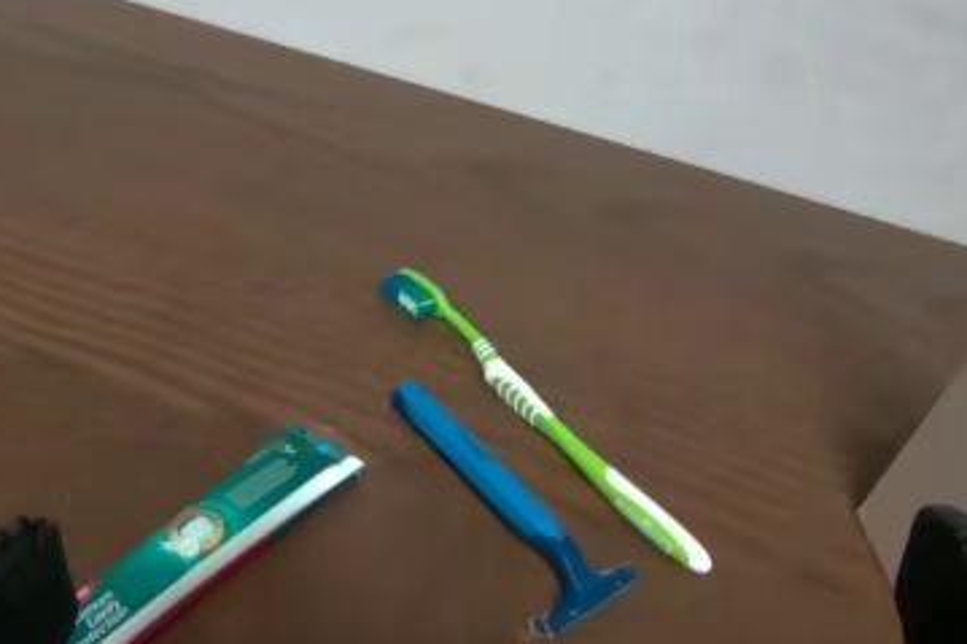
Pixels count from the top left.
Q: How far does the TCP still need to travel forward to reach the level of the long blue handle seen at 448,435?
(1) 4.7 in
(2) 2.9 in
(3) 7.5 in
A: 3
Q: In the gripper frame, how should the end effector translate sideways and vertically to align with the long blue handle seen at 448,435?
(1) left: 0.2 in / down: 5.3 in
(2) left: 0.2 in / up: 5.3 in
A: 1
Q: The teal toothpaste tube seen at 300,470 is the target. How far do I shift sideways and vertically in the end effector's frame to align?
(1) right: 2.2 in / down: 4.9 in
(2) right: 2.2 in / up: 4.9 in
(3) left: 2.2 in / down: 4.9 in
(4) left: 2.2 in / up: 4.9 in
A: 3
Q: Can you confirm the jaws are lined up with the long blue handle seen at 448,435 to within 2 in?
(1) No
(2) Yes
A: 1
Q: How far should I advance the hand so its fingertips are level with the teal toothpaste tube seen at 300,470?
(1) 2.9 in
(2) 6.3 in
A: 2
